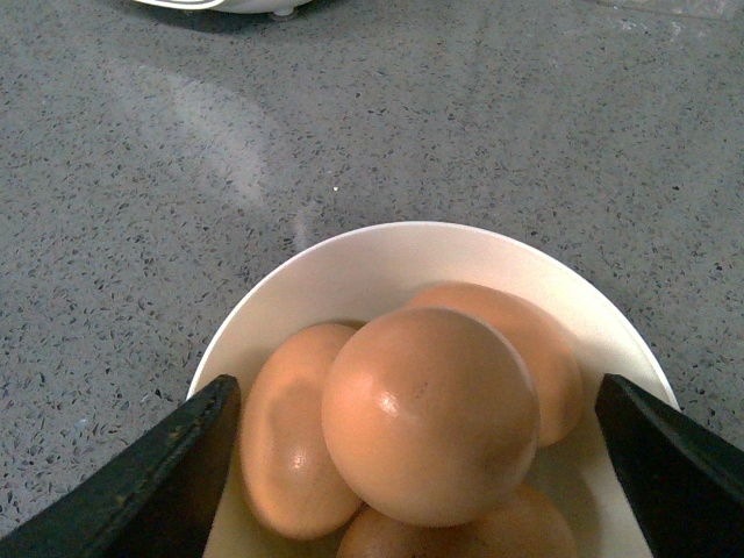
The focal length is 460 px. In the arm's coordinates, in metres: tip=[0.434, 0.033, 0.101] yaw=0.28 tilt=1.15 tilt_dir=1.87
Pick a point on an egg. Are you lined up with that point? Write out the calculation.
Egg: at (430, 401)
Going straight down, the gripper lands at: (409, 388)
Error right in the picture ~ 0.003 m
Error up in the picture ~ -0.012 m
Picture right, in the arm's axes = (cos(yaw), sin(yaw)) = (cos(0.28), sin(0.28)) = (0.961, 0.276)
Picture up, in the arm's axes = (-sin(yaw), cos(yaw)) = (-0.276, 0.961)
Move = error right * picture right + error up * picture up = 0.003 * (0.961, 0.276) + (-0.012) * (-0.276, 0.961) = (0.006, -0.011) m
New position = tip + move = (0.434, 0.033) + (0.006, -0.011) = (0.440, 0.022) m
Length of the move = sqrt(0.006**2 + (-0.011)**2) = 0.013 m
Lined up (within 0.02 m)? 0.013 < 0.02, so yes
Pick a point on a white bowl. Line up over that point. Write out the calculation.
White bowl: at (360, 273)
Going straight down, the gripper lands at: (409, 388)
Error right in the picture ~ -0.012 m
Error up in the picture ~ 0.042 m
Picture right, in the arm's axes = (cos(yaw), sin(yaw)) = (cos(0.28), sin(0.28)) = (0.961, 0.276)
Picture up, in the arm's axes = (-sin(yaw), cos(yaw)) = (-0.276, 0.961)
Move = error right * picture right + error up * picture up = -0.012 * (0.961, 0.276) + 0.042 * (-0.276, 0.961) = (-0.023, 0.037) m
New position = tip + move = (0.434, 0.033) + (-0.023, 0.037) = (0.411, 0.070) m
Length of the move = sqrt((-0.023)**2 + 0.037**2) = 0.044 m
Lined up before the move (within 0.02 m)? 0.044 >= 0.02, so no
